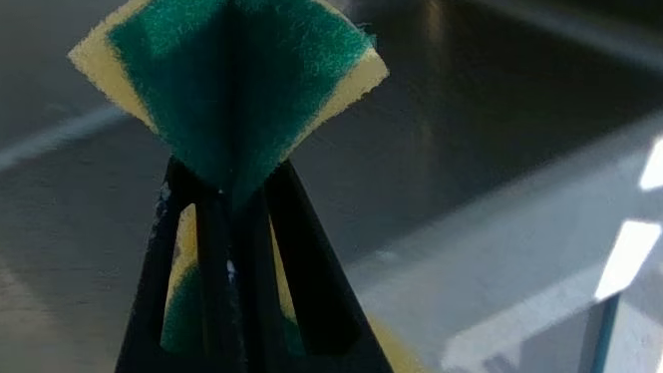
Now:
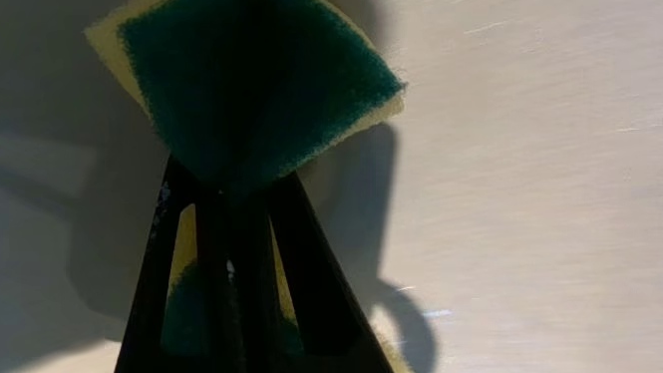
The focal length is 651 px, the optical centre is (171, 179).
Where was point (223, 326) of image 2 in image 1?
on the gripper
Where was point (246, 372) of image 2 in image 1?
on the gripper
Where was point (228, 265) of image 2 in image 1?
on the gripper
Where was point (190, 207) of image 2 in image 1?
on the gripper
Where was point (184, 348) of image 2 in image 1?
on the gripper
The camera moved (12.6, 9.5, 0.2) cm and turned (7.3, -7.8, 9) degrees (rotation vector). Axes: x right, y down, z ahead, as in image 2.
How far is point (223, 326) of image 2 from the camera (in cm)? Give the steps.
Match in image 1: it moves with the camera, so can't triangulate
Estimated depth ≈ 8.1 cm
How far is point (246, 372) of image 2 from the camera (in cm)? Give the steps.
Match in image 1: it moves with the camera, so can't triangulate
Estimated depth ≈ 7.7 cm
